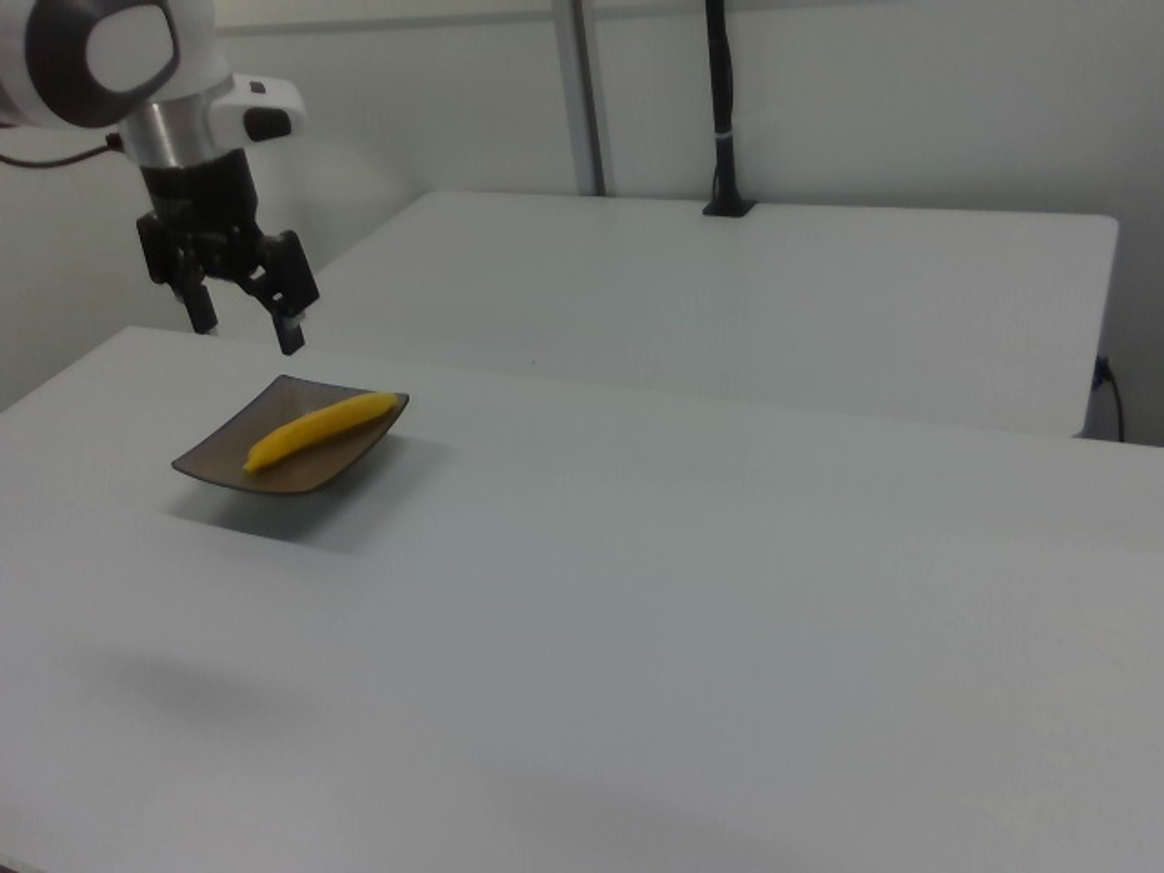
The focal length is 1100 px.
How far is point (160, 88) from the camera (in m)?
0.744
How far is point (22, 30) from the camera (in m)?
0.637
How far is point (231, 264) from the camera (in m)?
0.845
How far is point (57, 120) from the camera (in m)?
0.674
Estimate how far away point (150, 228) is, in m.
0.872
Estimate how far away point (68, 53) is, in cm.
64.7
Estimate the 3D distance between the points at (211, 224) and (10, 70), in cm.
18.7
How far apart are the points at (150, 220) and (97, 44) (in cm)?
23.1
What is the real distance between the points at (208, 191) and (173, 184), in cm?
2.4
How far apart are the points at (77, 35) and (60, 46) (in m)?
0.011
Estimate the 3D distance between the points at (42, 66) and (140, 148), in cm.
13.0
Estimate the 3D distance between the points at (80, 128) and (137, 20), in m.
0.075
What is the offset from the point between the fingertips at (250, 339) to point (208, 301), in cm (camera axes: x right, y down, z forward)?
-3.8, -3.3, 0.8
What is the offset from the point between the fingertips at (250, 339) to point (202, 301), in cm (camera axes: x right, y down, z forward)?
-4.0, -3.2, 0.3
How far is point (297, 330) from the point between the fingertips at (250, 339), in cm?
6.0
